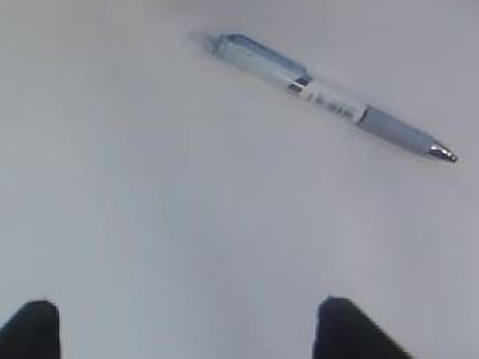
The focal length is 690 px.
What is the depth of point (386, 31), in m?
0.369
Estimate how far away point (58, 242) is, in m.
0.345
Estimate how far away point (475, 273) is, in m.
0.365
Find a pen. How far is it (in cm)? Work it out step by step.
Location: (235, 49)
Opposite edges: (205, 34), (457, 159)
Apparent size = sqrt((457 - 205)**2 + (159 - 34)**2) = 281 px
Physical size ~ 14.7 cm
Distance = focal length * physical size / apparent size = 690 * 14.7 / 281 = 36.1 cm
